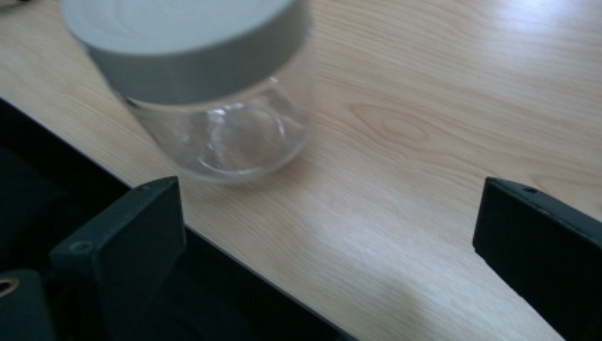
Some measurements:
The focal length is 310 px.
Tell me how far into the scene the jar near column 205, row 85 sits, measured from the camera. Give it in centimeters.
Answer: Roughly 8.8 centimeters
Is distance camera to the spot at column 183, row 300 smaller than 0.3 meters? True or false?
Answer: True
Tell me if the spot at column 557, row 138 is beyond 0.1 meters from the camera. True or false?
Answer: True
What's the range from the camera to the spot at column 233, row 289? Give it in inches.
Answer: Roughly 5.2 inches
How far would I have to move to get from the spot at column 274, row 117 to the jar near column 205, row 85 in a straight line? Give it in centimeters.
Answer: Roughly 8.9 centimeters
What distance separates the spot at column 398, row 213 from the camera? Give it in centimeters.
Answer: Roughly 14.5 centimeters
